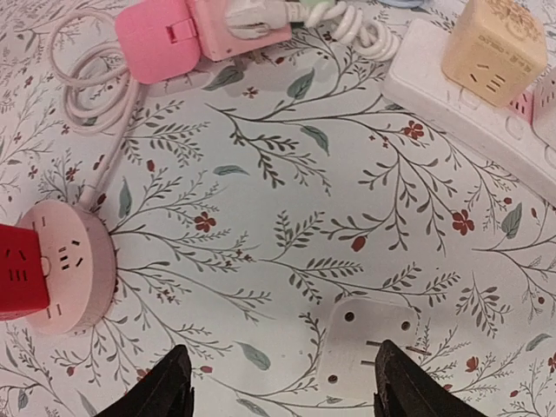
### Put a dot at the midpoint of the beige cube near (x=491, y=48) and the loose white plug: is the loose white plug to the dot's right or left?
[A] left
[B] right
[A] left

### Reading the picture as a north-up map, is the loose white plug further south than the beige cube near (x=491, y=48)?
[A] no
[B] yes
[B] yes

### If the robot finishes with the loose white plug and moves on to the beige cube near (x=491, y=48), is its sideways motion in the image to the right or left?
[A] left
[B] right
[B] right

